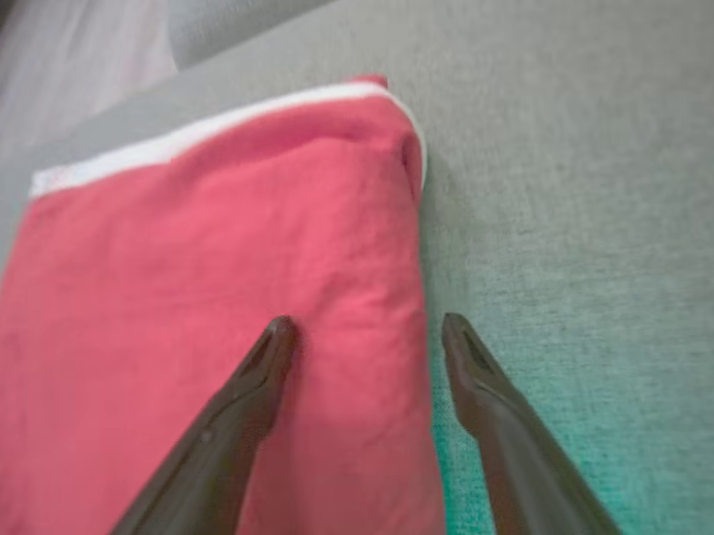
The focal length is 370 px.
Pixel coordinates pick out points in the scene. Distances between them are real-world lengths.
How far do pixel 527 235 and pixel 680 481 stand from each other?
0.08m

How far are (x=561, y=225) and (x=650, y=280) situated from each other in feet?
0.10

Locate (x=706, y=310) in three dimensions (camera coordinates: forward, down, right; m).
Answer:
(0.100, 0.012, 0.101)

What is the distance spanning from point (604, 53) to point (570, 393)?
0.446 ft

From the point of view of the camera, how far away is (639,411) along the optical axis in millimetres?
97

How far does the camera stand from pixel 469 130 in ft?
0.51

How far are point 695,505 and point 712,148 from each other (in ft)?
0.36

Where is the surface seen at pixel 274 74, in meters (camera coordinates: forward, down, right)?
(0.233, -0.117, -0.050)

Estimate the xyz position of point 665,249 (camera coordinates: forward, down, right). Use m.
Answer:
(0.110, -0.006, 0.095)

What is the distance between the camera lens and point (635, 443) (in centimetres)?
9.4

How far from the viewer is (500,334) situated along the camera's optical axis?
0.12 m

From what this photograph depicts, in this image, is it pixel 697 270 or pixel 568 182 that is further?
pixel 568 182

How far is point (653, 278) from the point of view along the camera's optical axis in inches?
4.26

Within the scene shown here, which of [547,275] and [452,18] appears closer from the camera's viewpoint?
[547,275]

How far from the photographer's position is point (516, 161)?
0.14 metres

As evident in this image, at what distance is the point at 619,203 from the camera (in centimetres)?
12.1

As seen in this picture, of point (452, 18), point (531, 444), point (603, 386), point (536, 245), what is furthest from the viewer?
point (452, 18)

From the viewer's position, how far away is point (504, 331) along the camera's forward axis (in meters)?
0.12

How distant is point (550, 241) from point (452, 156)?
54 millimetres

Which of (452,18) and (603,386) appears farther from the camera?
(452,18)

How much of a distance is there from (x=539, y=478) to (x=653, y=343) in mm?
72

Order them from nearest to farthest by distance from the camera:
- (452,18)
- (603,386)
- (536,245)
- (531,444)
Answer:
(531,444)
(603,386)
(536,245)
(452,18)

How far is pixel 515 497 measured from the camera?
58 millimetres
